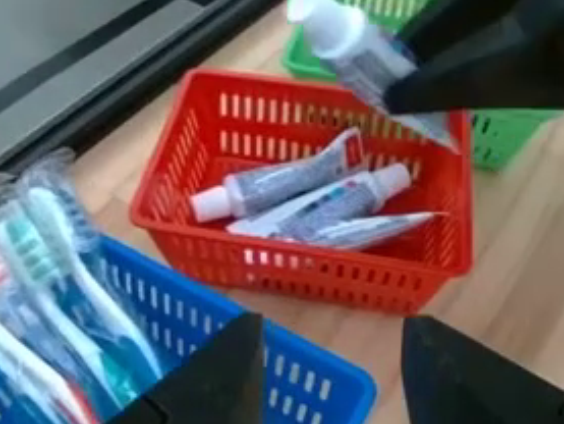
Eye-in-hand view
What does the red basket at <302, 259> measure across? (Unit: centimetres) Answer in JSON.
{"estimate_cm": 15.2}
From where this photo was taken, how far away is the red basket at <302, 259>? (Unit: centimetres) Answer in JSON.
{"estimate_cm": 29.8}
